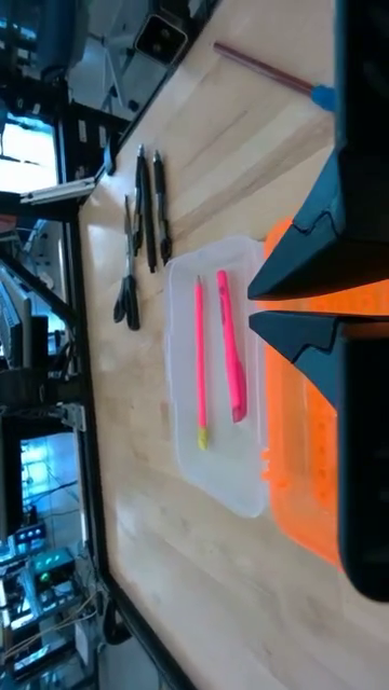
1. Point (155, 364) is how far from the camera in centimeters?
46.0 centimeters
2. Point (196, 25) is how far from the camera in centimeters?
33.5 centimeters
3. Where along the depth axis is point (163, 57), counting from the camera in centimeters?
36.1 centimeters
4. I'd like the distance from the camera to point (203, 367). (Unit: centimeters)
36.7 centimeters
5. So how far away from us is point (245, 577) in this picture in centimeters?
33.2 centimeters
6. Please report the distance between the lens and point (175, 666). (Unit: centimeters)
45.6 centimeters
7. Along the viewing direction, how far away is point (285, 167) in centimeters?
26.2 centimeters
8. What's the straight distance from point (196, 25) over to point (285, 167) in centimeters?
20.2 centimeters
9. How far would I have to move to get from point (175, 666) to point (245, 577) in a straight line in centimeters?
24.9 centimeters
